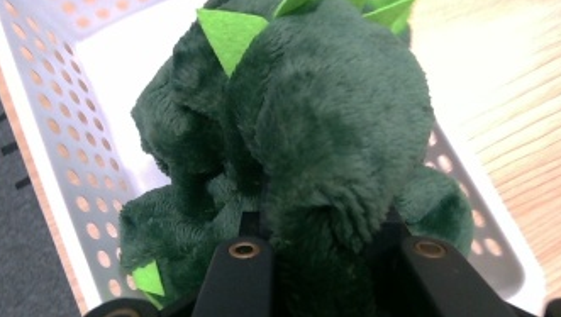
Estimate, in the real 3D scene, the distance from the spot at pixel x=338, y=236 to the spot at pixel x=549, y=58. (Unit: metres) Best guess: 0.244 m.
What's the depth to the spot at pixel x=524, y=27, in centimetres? About 24.5 cm.
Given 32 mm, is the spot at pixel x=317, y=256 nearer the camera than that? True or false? False.
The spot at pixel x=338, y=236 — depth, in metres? I'd say 0.078 m.
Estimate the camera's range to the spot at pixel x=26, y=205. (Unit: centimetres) Depth: 83.6 cm.
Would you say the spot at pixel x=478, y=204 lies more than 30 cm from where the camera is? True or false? False.
